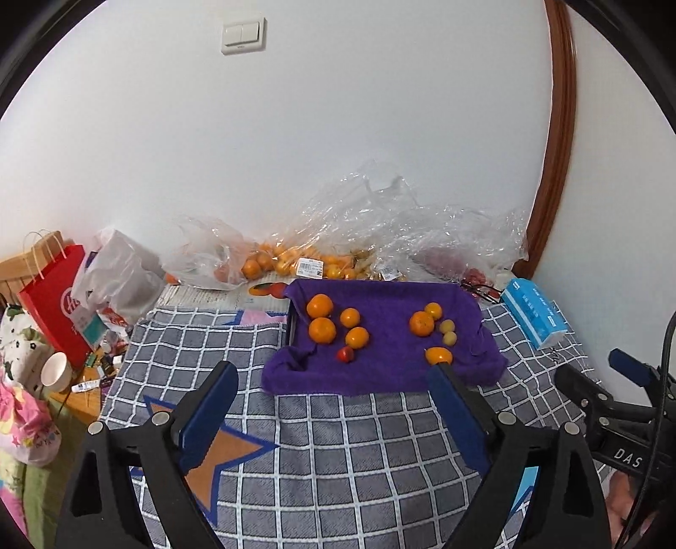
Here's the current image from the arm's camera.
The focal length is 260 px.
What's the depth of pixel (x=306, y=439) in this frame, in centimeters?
Close to 27.3 cm.
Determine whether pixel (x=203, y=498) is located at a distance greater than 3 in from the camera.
yes
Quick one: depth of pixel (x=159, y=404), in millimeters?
I'd say 272 mm.
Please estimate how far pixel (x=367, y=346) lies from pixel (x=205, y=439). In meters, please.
Roughly 0.335 m.
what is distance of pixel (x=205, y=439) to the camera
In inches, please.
2.9 in from the camera.
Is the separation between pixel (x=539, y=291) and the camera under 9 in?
no
